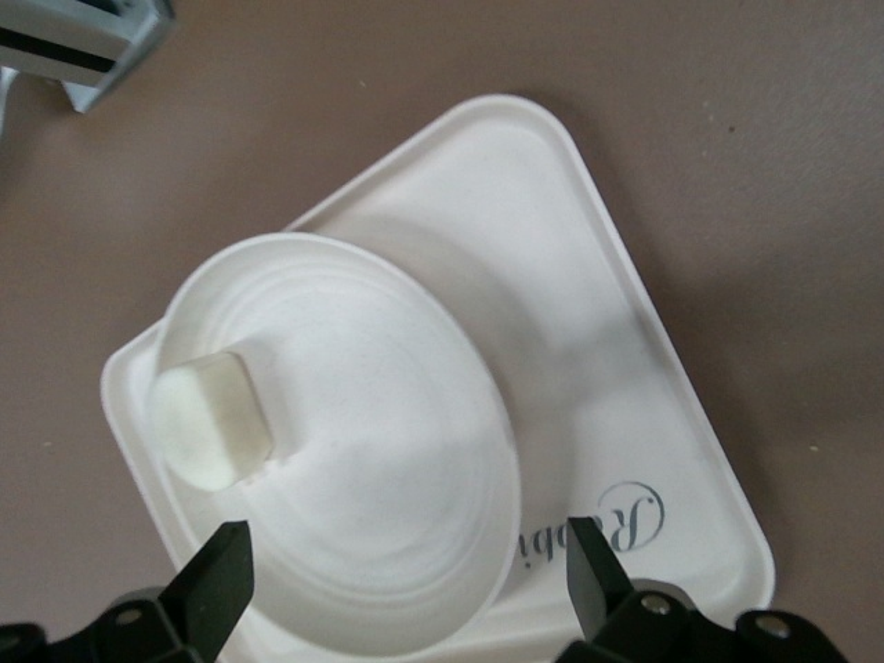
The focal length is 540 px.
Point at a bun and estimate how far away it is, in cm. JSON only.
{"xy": [209, 416], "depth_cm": 23.3}
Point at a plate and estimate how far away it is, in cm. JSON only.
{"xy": [388, 484], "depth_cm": 24.8}
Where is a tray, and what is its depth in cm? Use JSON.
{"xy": [608, 347], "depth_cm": 19.8}
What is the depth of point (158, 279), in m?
0.295
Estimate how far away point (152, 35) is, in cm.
25.9
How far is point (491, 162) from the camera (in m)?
0.203
